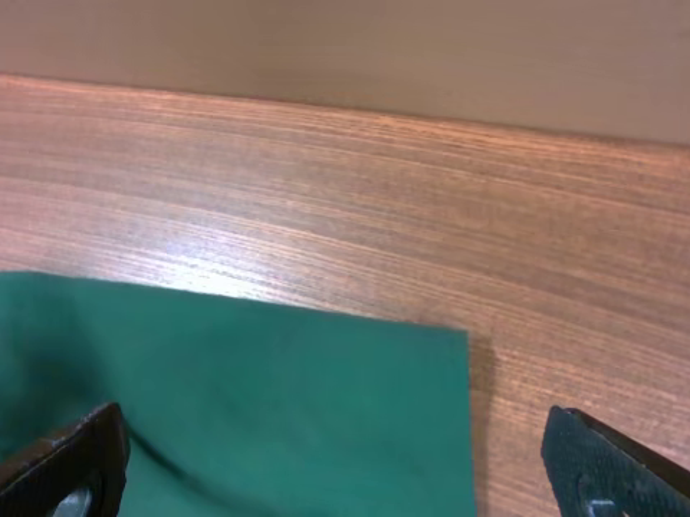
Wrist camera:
Left or right: which way must the jaws travel to line up with the green cloth seen at (295, 407)?
(A) left
(B) right
-> (A) left
The green cloth seen at (295, 407) — how far ahead of the fingertips along the approach axis?
(A) 14.6 cm
(B) 31.5 cm
-> (A) 14.6 cm
